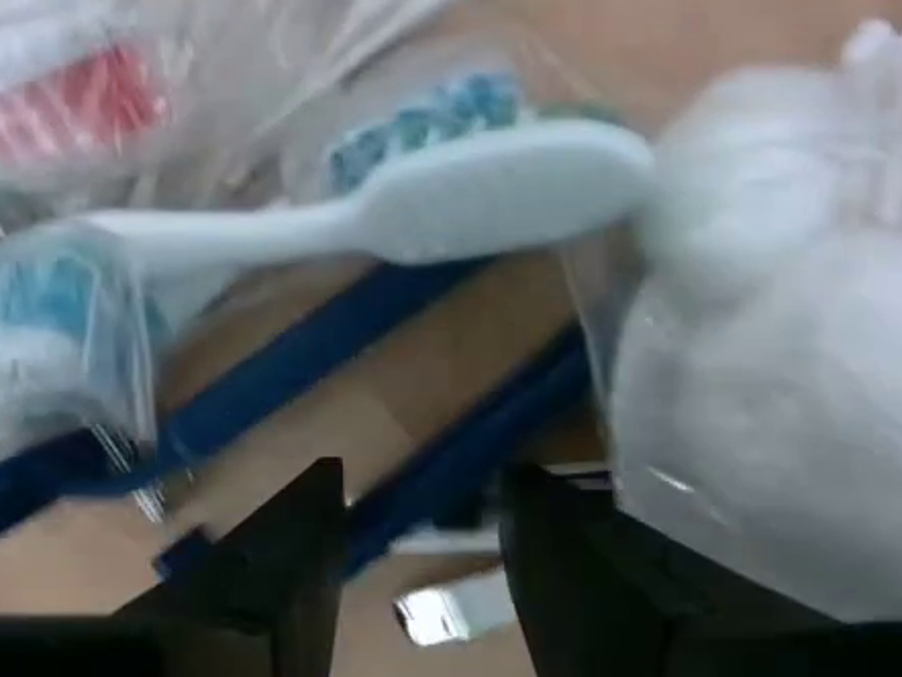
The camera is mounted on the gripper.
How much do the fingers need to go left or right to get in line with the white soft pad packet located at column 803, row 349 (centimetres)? Right: 3.9 cm.
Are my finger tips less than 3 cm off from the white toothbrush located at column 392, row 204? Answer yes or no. No.
